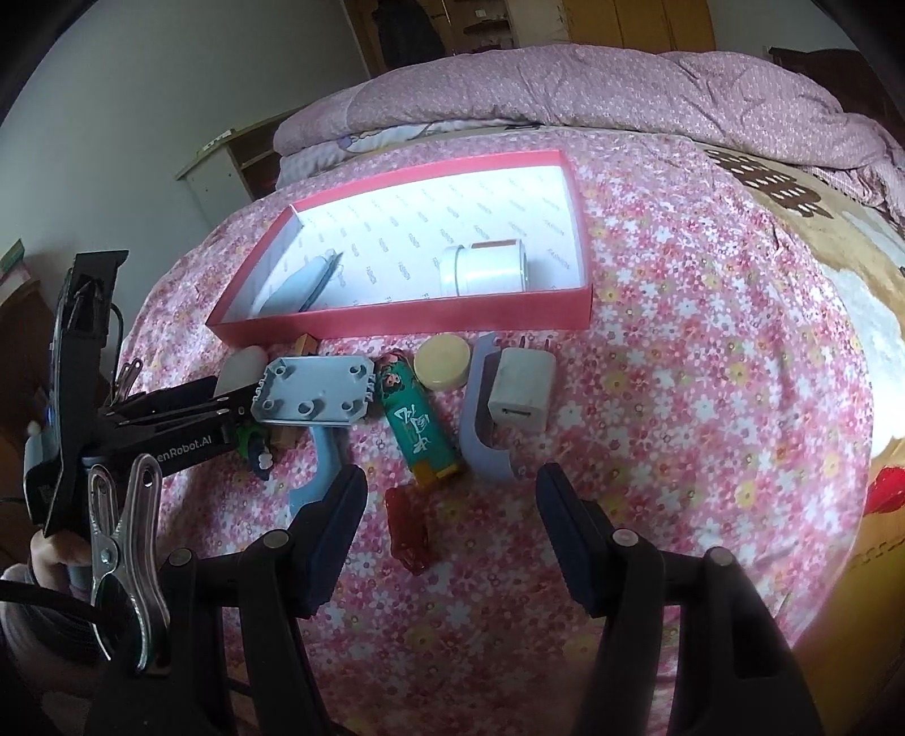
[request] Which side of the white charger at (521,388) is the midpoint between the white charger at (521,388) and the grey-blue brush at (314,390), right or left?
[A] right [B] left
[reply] [B] left
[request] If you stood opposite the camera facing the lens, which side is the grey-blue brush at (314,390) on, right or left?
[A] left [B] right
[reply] [B] right
